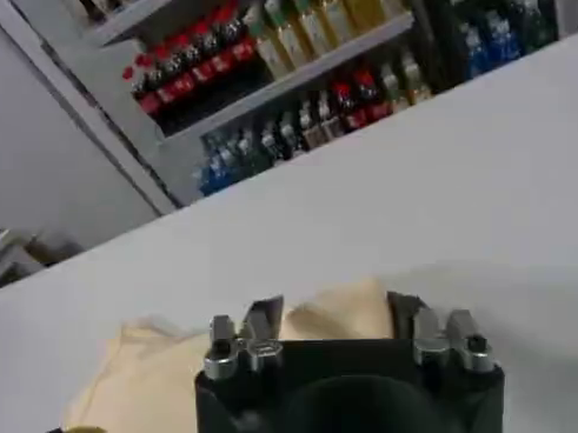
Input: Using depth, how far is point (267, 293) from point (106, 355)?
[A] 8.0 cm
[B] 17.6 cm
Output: [B] 17.6 cm
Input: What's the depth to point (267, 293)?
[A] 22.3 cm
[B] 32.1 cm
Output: [B] 32.1 cm
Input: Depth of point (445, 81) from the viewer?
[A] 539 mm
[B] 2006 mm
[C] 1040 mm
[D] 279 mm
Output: [C] 1040 mm
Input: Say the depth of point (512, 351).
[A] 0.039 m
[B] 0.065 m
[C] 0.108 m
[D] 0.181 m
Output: [D] 0.181 m
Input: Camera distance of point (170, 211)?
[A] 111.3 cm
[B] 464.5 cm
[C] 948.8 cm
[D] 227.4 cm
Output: [D] 227.4 cm
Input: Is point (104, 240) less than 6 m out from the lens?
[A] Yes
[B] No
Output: [A] Yes
